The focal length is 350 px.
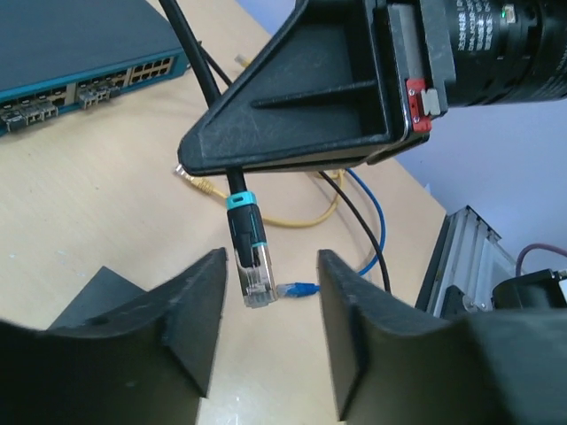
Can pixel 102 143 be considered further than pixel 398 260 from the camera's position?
No

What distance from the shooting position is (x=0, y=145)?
0.907 ft

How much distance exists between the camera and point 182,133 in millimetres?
386

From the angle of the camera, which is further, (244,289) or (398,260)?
(398,260)

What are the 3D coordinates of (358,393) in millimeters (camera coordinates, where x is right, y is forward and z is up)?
(16, 74, -38)

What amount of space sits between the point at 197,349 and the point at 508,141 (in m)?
0.625

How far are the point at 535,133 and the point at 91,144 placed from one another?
24.25 inches

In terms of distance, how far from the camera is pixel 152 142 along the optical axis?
0.358 m

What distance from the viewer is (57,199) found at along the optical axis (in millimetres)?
277

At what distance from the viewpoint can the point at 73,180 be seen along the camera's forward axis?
29.3cm

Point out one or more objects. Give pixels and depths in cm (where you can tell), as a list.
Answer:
- large switch [71,43]: 31.3 cm
- small switch [97,296]: 23.3 cm
- blue cable [382,219]
- yellow cable [299,224]
- black cable [200,63]
- plug [252,275]: 12.4 cm

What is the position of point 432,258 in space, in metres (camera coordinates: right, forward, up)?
(0.221, 0.519, -0.061)

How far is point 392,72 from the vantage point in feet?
0.403

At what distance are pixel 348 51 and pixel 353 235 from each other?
1.080 feet

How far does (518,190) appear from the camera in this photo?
0.595 m

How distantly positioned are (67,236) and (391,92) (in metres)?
0.259

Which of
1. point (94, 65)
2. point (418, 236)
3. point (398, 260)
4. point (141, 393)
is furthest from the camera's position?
point (418, 236)

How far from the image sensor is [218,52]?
51.0 centimetres
